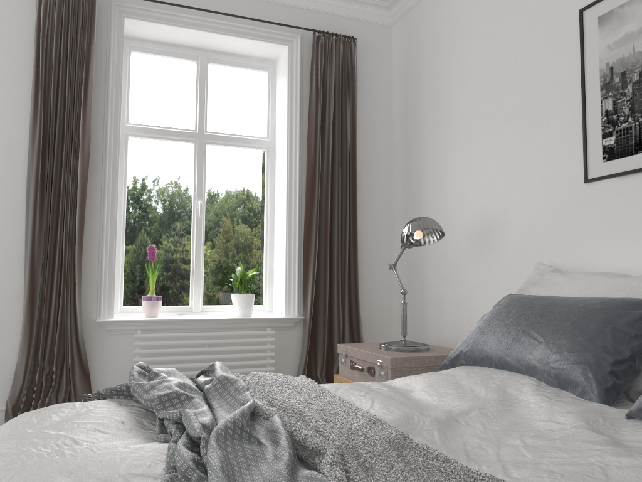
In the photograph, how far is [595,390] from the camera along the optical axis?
1599 mm

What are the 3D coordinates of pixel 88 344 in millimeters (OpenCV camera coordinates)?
(-1401, 626, 3355)

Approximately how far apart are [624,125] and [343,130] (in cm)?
200

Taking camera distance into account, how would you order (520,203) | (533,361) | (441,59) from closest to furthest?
(533,361)
(520,203)
(441,59)

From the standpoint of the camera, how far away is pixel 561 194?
2.65 metres

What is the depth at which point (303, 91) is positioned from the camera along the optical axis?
3.99m

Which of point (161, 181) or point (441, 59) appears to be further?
point (161, 181)

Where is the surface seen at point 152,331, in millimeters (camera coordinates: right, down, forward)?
(-1054, 567, 3480)

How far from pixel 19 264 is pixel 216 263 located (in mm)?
1276

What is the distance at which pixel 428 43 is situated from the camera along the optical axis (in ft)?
12.5

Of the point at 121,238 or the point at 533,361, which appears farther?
the point at 121,238

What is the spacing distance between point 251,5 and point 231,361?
244 centimetres

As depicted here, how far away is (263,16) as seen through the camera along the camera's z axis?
3.91 m

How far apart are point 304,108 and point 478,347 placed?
241cm

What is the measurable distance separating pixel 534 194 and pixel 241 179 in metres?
2.14

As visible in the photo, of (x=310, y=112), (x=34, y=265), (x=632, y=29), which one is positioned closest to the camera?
(x=632, y=29)

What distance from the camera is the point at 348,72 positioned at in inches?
158

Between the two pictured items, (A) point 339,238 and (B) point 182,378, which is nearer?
(B) point 182,378

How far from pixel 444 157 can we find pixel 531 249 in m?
0.99

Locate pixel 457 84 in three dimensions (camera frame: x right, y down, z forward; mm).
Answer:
(851, -976, 3469)

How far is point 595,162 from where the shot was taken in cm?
246

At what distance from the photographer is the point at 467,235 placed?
10.9 feet

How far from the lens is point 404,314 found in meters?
3.03
